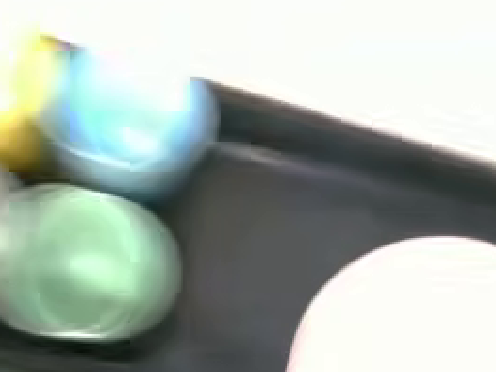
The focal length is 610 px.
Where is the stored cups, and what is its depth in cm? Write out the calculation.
Position in the image: (80, 261)
Edges: (62, 338), (99, 192)
Span in the image = √((99 - 62)² + (338 - 192)²) = 151 px
Actual span ≈ 8.0 cm
Depth = focal length × actual span / span in the image = 610 × 8.0 / 151 = 32.3 cm
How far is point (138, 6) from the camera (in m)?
0.335
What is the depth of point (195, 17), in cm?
33.9
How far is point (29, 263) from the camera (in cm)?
31.4
